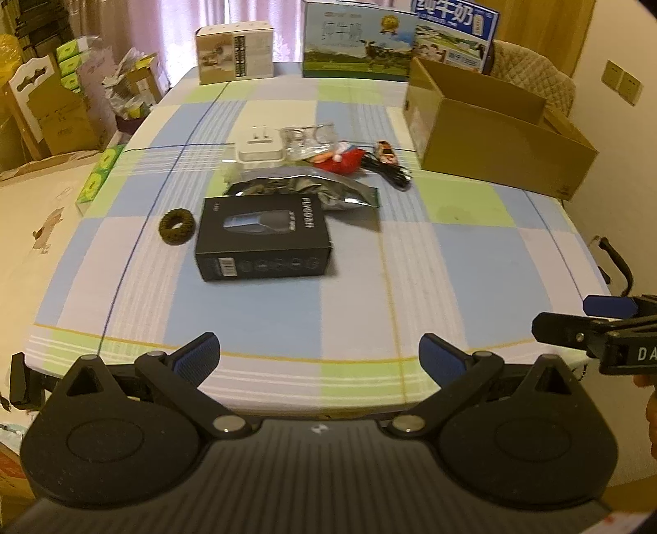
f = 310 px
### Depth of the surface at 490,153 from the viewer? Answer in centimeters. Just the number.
39.8

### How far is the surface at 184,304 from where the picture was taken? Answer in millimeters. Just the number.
279

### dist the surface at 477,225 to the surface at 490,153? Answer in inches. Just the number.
5.0

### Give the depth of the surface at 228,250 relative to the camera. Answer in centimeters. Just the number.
26.6

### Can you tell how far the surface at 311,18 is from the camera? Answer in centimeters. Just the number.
51.9

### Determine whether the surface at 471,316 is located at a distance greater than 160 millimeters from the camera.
Yes.

